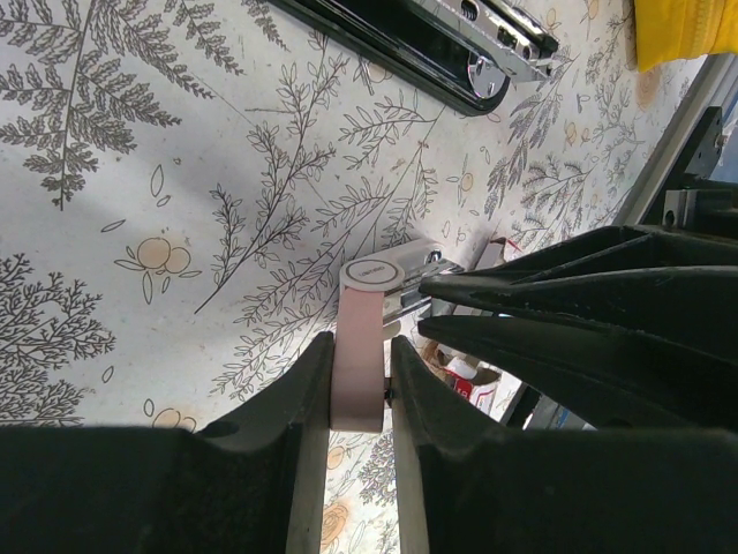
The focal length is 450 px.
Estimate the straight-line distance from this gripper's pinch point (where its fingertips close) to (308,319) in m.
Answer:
0.043

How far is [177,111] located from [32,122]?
0.036 metres

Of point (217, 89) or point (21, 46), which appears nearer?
point (21, 46)

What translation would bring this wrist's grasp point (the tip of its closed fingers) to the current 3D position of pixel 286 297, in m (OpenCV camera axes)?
(-0.029, -0.013, 0.026)

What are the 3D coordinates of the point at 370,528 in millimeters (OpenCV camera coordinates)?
(-1, 142, 259)

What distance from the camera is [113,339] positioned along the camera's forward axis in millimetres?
138

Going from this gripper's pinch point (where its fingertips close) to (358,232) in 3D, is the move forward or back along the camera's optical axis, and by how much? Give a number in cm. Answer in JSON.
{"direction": "forward", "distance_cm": 3.9}

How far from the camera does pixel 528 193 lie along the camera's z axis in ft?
0.867

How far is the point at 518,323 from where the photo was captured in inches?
6.33

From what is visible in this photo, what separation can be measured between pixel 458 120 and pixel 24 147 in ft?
0.543

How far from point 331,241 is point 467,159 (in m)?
0.087

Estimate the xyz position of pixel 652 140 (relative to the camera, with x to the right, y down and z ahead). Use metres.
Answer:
(0.227, -0.116, 0.360)

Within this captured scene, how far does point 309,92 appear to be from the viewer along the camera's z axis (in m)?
0.156

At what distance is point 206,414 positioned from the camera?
8.0 cm

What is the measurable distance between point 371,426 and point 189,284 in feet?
0.248

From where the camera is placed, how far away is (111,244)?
0.130 metres

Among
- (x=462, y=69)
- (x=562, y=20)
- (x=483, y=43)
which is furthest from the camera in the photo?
(x=562, y=20)

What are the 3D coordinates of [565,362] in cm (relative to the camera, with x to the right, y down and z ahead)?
(5.8, 2.4, 13.4)

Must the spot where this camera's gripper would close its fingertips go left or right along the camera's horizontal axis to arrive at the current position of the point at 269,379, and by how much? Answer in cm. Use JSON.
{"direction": "left", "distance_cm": 1.9}

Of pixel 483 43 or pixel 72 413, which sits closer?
pixel 72 413

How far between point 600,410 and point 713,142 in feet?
1.409

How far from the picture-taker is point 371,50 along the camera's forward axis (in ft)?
0.525

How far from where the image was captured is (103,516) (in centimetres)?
3.8

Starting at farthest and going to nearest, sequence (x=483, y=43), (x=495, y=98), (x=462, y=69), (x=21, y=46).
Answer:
(x=495, y=98)
(x=462, y=69)
(x=483, y=43)
(x=21, y=46)

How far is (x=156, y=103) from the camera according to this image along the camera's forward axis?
12.7cm

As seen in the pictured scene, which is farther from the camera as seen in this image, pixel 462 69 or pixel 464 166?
pixel 464 166

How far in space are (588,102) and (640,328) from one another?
0.218 m
